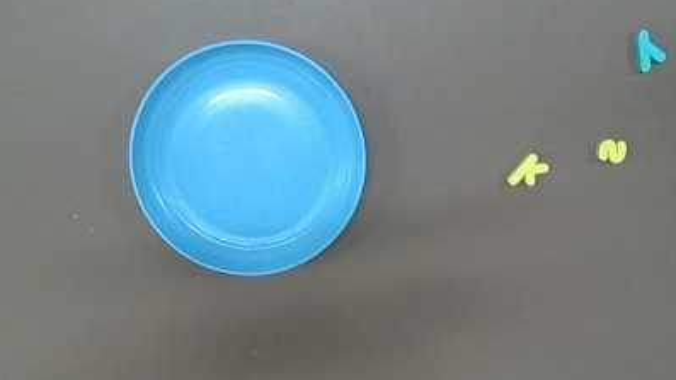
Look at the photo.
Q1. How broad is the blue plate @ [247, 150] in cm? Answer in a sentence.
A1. Measured across, the blue plate @ [247, 150] comes to 19.7 cm.

